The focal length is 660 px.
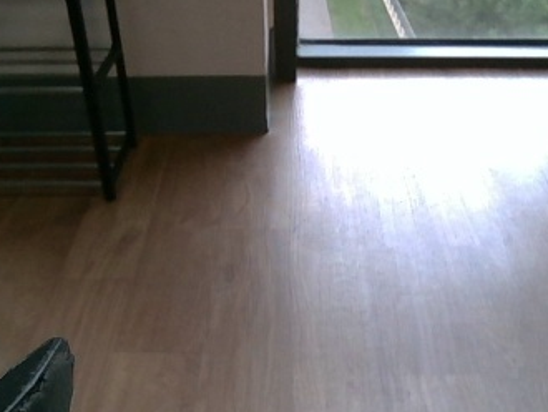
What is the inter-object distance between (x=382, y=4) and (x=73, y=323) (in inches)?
44.23

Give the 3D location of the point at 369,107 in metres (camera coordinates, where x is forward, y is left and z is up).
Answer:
(1.399, -0.203, 0.209)

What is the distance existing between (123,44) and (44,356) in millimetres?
1214

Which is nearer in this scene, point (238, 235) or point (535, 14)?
point (238, 235)

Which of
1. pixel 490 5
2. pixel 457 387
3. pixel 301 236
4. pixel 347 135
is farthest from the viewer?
pixel 490 5

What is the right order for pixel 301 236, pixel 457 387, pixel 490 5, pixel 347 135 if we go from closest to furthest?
pixel 457 387
pixel 301 236
pixel 347 135
pixel 490 5

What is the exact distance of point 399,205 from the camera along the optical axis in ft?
3.491

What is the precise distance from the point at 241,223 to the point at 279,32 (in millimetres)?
625

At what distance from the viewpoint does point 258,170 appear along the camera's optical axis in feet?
3.843

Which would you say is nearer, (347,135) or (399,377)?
(399,377)

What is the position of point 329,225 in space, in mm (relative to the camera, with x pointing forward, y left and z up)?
(1022, -86, -30)

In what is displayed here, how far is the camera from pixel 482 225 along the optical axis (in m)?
1.013

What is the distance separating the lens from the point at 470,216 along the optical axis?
1.032 metres

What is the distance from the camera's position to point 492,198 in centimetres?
107.8

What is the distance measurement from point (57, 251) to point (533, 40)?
1.279m

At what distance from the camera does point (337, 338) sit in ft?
2.662

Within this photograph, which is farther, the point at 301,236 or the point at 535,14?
the point at 535,14

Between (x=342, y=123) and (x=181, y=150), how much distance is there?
0.330 meters

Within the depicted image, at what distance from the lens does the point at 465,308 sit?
84.9cm

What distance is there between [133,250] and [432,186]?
50.3cm

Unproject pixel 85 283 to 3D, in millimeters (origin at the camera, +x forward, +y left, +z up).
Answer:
(908, 256, -106)

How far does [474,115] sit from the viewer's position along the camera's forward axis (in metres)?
1.359

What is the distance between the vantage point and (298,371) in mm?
768
